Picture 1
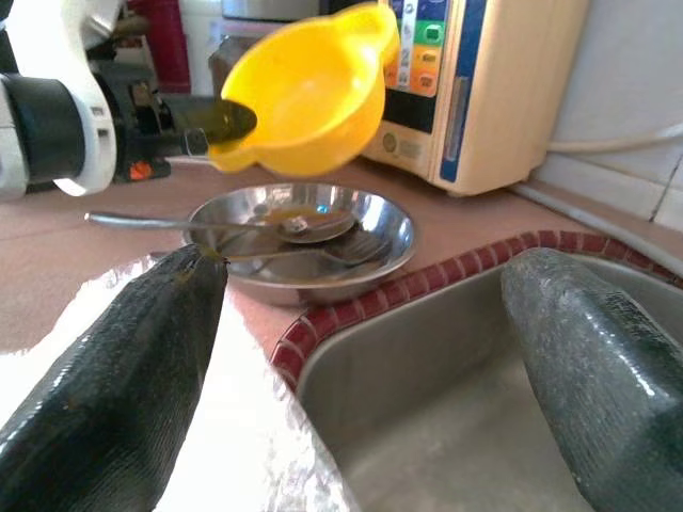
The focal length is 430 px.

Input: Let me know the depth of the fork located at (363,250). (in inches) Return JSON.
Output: {"result_in": 12.8}
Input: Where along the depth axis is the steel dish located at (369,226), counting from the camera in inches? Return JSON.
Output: {"result_in": 13.4}
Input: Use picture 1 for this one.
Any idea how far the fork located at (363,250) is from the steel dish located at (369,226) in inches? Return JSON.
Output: {"result_in": 1.0}
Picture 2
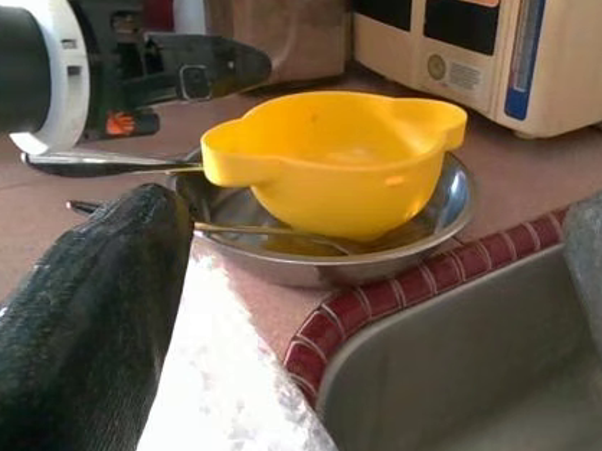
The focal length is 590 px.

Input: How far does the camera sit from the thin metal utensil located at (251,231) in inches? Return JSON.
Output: {"result_in": 11.0}
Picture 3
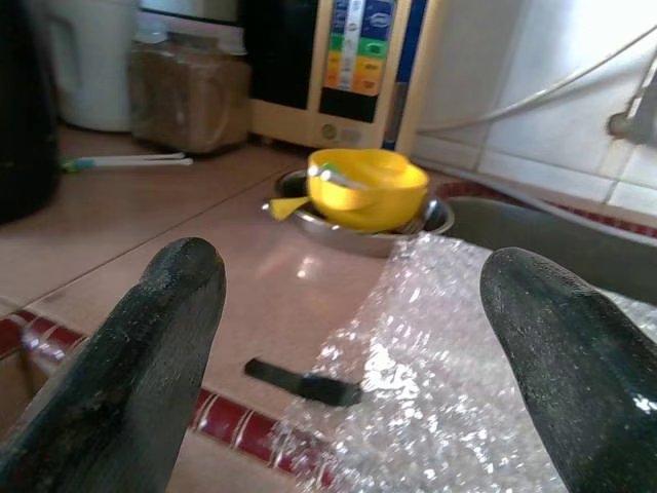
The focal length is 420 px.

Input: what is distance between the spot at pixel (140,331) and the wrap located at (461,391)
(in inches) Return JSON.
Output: {"result_in": 6.9}
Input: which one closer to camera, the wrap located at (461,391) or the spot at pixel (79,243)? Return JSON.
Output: {"result": "wrap located at (461,391)"}
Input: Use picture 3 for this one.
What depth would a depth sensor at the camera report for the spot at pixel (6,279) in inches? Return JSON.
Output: {"result_in": 10.2}
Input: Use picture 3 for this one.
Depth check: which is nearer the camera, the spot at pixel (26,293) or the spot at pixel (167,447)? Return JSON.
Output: {"result": "spot at pixel (167,447)"}
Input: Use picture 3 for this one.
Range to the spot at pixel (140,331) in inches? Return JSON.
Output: {"result_in": 2.5}
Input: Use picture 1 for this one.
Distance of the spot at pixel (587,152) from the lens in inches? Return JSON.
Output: {"result_in": 17.4}
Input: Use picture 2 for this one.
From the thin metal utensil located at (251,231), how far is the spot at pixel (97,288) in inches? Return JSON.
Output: {"result_in": 8.3}
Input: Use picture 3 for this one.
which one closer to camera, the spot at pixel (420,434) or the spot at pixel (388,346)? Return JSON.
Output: {"result": "spot at pixel (420,434)"}
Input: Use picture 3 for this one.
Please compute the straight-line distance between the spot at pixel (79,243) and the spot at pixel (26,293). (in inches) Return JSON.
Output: {"result_in": 2.4}
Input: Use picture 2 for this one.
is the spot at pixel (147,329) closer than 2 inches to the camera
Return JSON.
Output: {"result": false}
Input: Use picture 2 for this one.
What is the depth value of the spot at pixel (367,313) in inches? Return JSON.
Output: {"result_in": 11.0}
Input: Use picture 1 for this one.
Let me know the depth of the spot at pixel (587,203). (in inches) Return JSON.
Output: {"result_in": 17.3}
